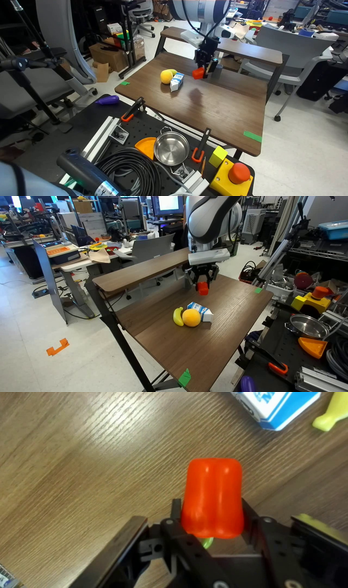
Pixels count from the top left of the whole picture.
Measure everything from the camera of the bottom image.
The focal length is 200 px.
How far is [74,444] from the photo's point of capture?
236 mm

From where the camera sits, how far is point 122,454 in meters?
0.235

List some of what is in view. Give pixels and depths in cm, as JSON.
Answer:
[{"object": "orange pepper", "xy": [213, 498], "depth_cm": 14.1}]

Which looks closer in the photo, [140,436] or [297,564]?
[297,564]

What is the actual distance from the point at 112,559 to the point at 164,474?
0.155 metres

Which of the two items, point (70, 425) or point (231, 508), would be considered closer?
point (231, 508)

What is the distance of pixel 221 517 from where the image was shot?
0.454 feet

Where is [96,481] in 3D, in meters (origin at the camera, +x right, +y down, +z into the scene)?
(-0.097, -0.011, 0.248)

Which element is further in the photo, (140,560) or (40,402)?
(40,402)

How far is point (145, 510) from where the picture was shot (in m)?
0.254

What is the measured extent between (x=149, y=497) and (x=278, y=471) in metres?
0.154

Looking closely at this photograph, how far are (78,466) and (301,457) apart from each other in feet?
0.844

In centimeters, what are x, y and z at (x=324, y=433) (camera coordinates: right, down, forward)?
(15.5, -6.0, 20.7)

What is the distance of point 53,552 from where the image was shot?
28.7cm

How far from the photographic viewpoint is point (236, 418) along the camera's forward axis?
212 millimetres

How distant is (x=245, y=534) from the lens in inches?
5.70

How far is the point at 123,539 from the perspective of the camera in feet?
0.351

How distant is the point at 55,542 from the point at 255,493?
27.6cm
